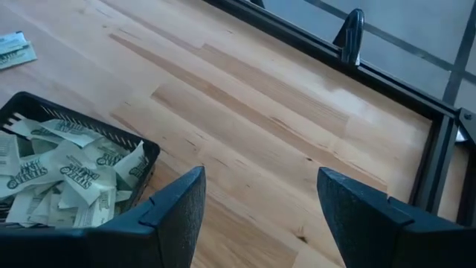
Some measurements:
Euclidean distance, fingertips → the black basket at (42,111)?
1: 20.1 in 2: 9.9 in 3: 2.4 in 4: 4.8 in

2

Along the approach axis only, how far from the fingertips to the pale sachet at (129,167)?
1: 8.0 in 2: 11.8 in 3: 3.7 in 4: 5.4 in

3

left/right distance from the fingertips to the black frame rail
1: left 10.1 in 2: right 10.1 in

2

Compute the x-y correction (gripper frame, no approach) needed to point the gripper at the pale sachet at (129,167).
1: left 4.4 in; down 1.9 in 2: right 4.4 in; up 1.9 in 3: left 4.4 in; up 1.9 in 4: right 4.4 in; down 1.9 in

1

